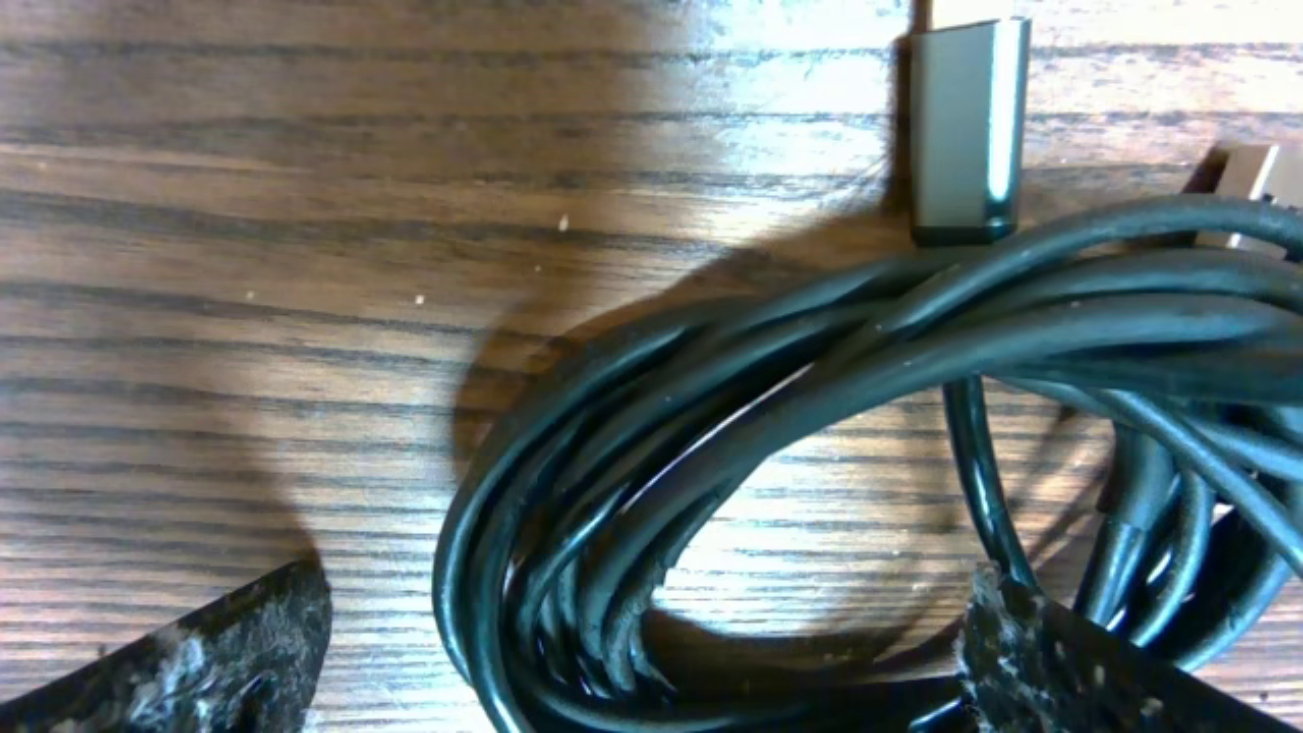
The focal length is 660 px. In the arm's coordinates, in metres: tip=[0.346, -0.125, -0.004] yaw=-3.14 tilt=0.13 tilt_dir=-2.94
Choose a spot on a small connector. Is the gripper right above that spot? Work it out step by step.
Small connector: at (1265, 165)
Going straight down, the gripper lands at: (647, 602)
Gap right in the picture ≈ 0.075 m
Gap up in the picture ≈ 0.061 m
Picture right, in the arm's axes = (cos(yaw), sin(yaw)) = (cos(-3.14), sin(-3.14)) = (-1.000, -0.002)
Picture up, in the arm's axes = (-sin(yaw), cos(yaw)) = (0.002, -1.000)
Move = gap right · picture right + gap up · picture up = 0.075 · (-1.000, -0.002) + 0.061 · (0.002, -1.000) = (-0.075, -0.061) m
New position = tip + move = (0.346, -0.125) + (-0.075, -0.061) = (0.271, -0.186) m
Distance to move = √((-0.075)² + (-0.061)²) = 0.097 m
Lined up (within 0.02 m)? 0.097 ≥ 0.02, so no
